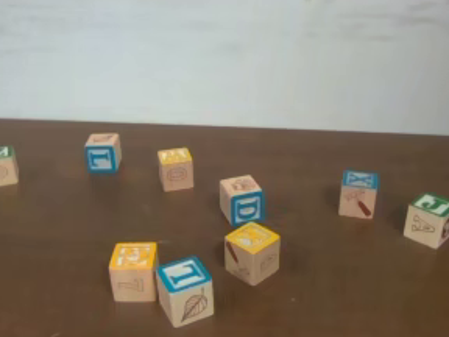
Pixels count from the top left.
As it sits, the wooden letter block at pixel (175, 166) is 3.1 cm tall.
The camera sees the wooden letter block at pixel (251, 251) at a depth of 36.1 cm.
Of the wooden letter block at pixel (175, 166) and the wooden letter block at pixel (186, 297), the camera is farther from the wooden letter block at pixel (175, 166).
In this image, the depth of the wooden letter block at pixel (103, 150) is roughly 52.3 cm.
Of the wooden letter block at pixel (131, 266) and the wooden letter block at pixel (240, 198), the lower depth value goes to the wooden letter block at pixel (131, 266).
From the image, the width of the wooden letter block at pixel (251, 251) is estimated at 3.9 cm.
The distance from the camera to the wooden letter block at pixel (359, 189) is 44.0 cm.
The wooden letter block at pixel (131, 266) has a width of 3.0 cm.
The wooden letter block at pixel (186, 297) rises 3.2 cm from the table.
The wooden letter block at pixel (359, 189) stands 3.4 cm high.
